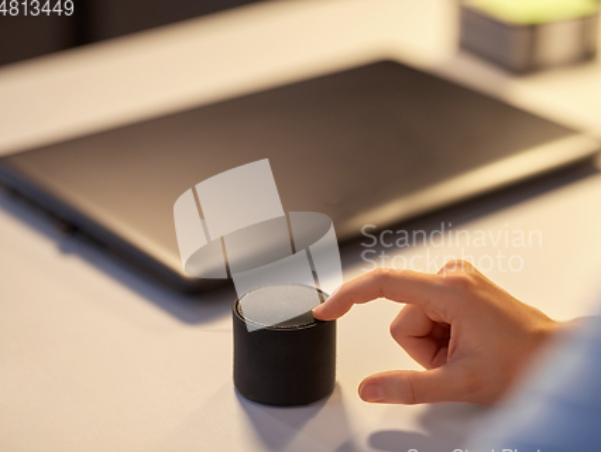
- distance camera to the dark container: 61.9 centimeters
- the surface at (459, 356) distance to camera: 62.7 centimeters
- distance to the surface at (102, 0) minus distance to the surface at (234, 238): 16.4 centimeters
- depth of the surface at (250, 139): 84.6 centimeters
- Euclidean distance the dark container near (282, 355) to the surface at (459, 356): 8.5 centimeters
- the surface at (234, 238)–the surface at (102, 0) distance: 25.1 centimeters
